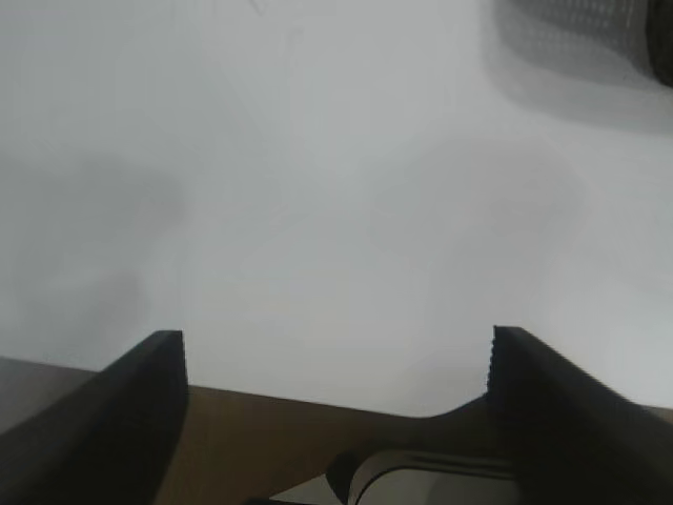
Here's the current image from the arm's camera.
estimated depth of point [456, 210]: 312 mm.
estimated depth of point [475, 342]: 300 mm.
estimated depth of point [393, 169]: 314 mm.
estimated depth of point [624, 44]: 336 mm.
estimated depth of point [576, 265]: 312 mm.
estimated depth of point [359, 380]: 292 mm.
